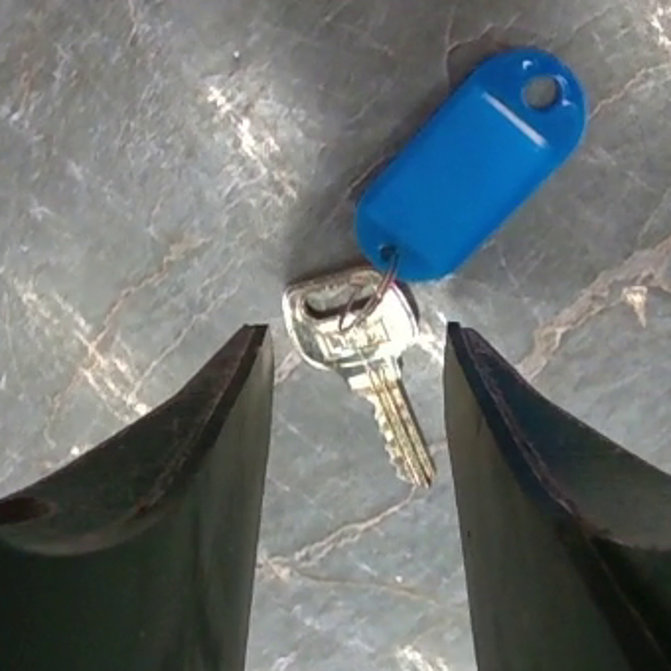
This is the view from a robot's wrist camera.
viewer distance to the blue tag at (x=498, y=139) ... 14.5 centimeters
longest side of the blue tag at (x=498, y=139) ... 4.8 centimeters
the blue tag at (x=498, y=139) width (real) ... 2.2 centimeters
